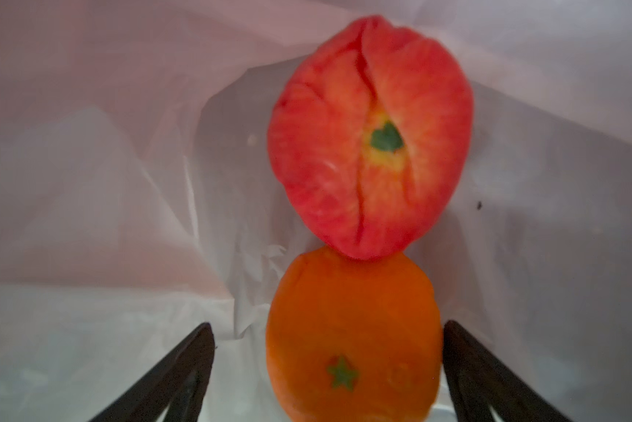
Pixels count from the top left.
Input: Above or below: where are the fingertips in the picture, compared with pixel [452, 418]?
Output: above
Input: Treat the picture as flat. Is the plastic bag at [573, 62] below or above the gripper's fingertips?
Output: above
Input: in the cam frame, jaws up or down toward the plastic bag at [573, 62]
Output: up
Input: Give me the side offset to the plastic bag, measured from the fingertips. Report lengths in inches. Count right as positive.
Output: +4.2
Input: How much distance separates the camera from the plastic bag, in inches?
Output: 4.2
